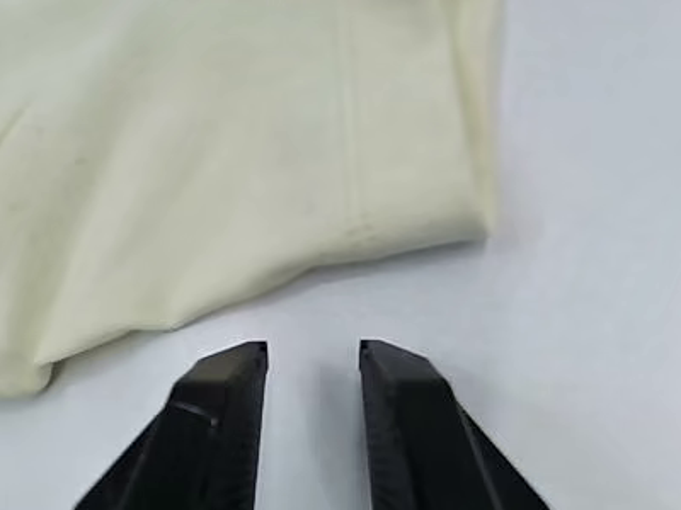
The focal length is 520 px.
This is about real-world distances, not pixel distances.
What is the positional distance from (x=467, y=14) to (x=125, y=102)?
0.269 feet

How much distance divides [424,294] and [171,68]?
81mm

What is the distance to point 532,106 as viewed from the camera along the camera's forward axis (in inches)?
3.90

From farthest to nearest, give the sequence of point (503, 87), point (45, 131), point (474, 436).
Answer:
point (45, 131) > point (503, 87) > point (474, 436)

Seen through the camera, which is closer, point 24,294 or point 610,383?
point 610,383

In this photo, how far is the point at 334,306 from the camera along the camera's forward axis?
107 mm

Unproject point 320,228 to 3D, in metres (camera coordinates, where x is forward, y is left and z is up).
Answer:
(0.105, 0.004, 0.005)

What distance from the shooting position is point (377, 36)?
4.21 inches

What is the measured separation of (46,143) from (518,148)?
11.5 centimetres

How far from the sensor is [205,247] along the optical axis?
0.119 m

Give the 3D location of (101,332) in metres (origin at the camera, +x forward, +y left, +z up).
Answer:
(0.128, 0.061, -0.020)

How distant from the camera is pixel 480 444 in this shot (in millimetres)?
73

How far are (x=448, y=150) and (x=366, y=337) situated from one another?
39 mm

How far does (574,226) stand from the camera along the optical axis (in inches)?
3.74

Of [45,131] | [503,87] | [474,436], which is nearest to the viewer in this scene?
[474,436]

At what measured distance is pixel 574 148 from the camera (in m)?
0.097

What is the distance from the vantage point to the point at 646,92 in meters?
0.096

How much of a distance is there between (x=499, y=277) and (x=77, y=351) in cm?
10.7

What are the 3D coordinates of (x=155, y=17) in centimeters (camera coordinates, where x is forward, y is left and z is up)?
(13.1, 4.4, 5.6)

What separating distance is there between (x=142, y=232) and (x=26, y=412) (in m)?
0.067

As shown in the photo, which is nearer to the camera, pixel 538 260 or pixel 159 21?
pixel 538 260

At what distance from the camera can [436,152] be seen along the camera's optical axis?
0.100 metres
